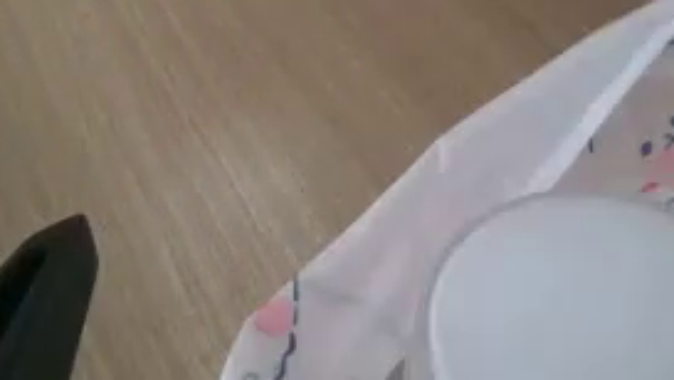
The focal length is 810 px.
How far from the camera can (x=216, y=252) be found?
0.30 meters

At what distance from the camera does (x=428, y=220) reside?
0.698 ft

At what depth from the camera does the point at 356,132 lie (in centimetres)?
34.0

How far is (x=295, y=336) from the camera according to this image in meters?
0.20

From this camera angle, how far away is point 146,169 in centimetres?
33.7

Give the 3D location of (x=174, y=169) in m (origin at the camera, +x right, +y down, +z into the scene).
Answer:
(-0.069, -0.008, 0.336)

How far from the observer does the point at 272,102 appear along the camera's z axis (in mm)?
356

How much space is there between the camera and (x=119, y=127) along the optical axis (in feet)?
1.16

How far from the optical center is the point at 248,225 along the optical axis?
313mm

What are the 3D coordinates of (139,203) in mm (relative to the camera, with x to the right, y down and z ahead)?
(-82, 6, 325)

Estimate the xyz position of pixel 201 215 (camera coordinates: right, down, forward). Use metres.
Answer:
(-0.055, 0.011, 0.318)

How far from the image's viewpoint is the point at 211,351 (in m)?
0.28
